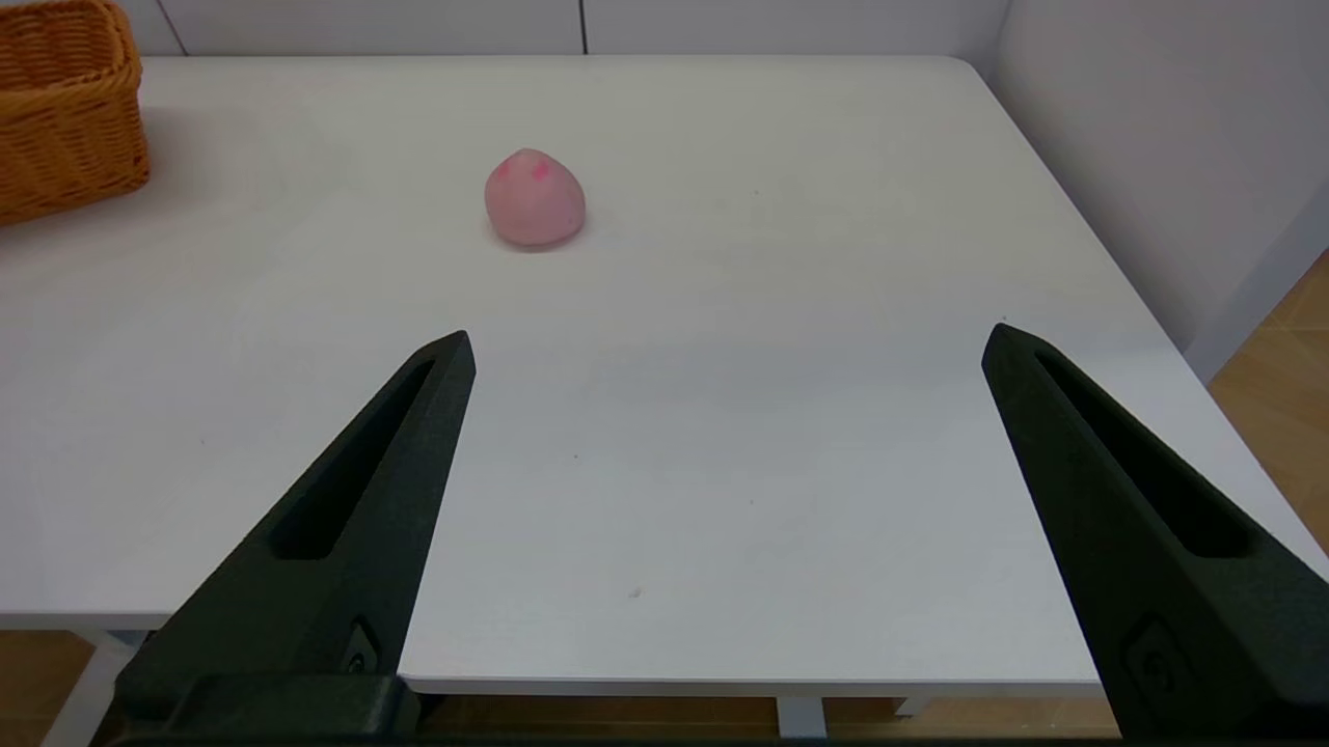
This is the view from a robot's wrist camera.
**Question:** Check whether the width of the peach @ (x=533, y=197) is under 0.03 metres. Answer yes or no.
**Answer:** No

